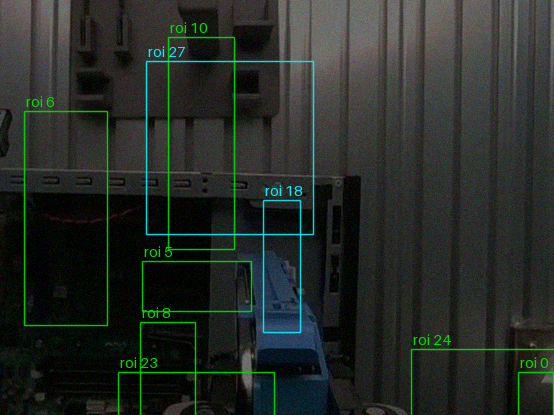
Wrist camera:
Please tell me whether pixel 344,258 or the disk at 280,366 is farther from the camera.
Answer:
pixel 344,258
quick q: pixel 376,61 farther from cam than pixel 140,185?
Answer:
Yep
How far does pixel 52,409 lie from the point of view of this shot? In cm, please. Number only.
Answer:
46.8
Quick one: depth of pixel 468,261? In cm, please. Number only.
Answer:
52.4
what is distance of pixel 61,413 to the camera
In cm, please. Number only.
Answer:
46.9
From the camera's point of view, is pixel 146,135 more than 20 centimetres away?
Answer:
Yep
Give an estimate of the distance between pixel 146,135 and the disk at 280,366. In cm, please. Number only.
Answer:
39.7
